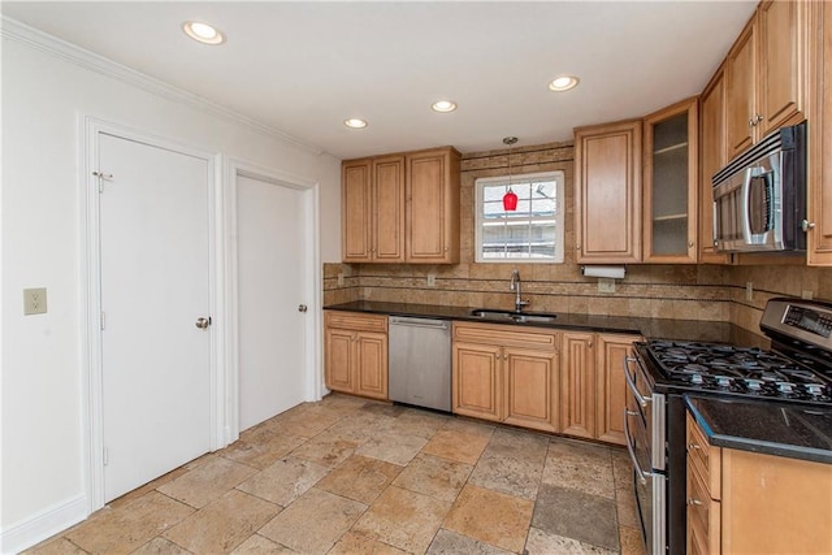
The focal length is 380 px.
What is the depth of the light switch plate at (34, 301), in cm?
180.1
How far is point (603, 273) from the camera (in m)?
2.994
